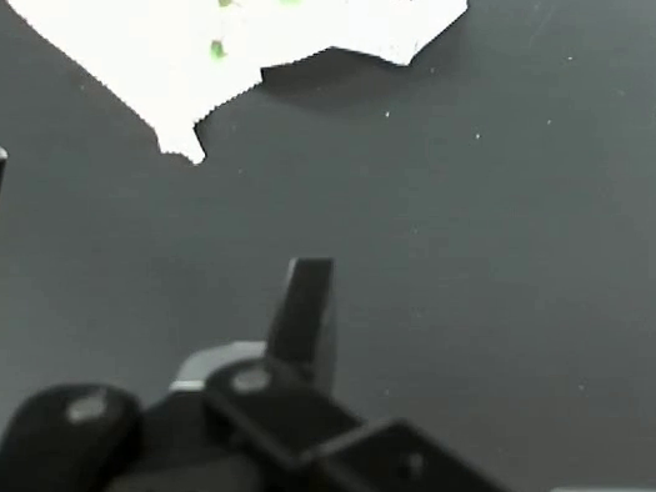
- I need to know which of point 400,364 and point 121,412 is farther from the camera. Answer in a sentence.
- Point 400,364 is farther.
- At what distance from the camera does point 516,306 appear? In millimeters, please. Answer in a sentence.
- It's 456 mm away.
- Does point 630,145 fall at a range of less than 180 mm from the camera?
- nope
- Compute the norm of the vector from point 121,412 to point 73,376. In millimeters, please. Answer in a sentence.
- I get 435 mm.
